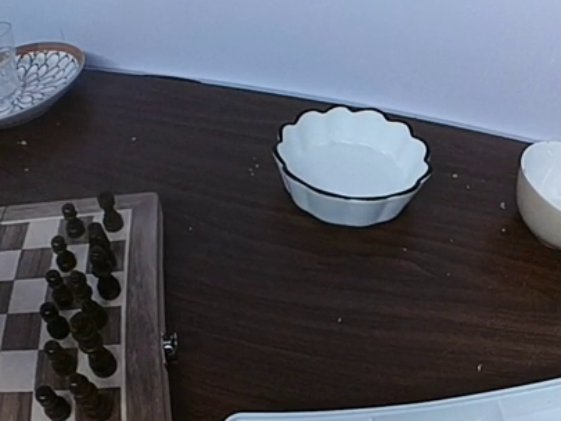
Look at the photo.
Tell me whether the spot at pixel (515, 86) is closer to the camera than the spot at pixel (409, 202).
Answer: no
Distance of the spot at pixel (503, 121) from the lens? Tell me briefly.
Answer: About 0.54 meters from the camera.
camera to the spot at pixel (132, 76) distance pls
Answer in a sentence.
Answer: The spot at pixel (132, 76) sits about 0.59 meters away.
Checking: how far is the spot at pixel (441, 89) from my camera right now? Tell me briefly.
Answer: Maybe 0.54 meters.
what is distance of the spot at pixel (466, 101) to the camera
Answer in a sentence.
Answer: The depth is 0.54 meters.
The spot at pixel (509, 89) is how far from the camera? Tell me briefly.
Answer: 0.51 meters.
